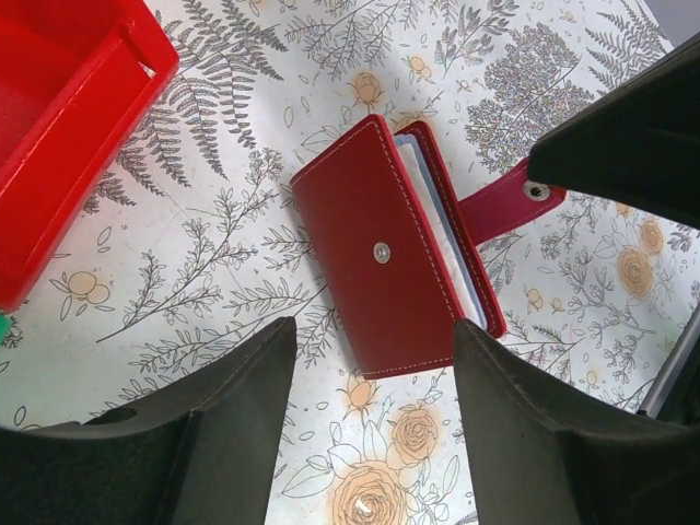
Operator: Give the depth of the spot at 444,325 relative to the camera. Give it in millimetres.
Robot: about 183 mm
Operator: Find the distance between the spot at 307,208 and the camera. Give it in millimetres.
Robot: about 229 mm
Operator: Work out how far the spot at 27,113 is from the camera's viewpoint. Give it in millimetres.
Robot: about 204 mm
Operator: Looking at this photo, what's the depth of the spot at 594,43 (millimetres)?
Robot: about 381 mm
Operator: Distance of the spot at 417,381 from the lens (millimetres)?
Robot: about 250 mm
